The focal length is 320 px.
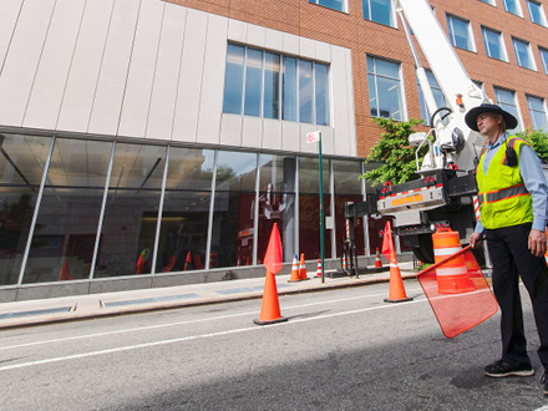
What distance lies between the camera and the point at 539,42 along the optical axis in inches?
898

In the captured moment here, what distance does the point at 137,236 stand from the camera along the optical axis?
10.5 meters

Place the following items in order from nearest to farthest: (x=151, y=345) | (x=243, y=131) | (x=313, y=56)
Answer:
1. (x=151, y=345)
2. (x=243, y=131)
3. (x=313, y=56)

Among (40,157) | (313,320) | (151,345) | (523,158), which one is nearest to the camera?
(523,158)

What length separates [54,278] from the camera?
9427 mm

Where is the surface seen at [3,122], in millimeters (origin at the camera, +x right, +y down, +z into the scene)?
(-7983, -2441, 9673)

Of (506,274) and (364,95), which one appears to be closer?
(506,274)

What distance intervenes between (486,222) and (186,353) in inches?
122

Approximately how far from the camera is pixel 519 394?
6.37ft

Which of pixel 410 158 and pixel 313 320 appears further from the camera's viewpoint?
pixel 410 158

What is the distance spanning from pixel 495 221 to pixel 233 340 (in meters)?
2.94

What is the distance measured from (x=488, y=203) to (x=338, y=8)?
671 inches

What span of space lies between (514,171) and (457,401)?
1.60 metres

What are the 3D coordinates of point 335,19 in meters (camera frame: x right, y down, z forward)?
(3.04, -9.07, 15.81)

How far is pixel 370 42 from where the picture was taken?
16287 millimetres

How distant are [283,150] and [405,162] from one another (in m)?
4.60

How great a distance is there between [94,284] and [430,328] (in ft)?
30.4

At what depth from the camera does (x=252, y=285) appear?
9.54 metres

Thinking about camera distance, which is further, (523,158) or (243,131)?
(243,131)

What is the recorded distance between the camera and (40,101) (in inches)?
398

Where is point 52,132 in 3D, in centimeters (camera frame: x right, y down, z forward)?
(-687, -226, 1019)

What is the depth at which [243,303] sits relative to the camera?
7126 millimetres

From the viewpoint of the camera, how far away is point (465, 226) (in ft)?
24.3
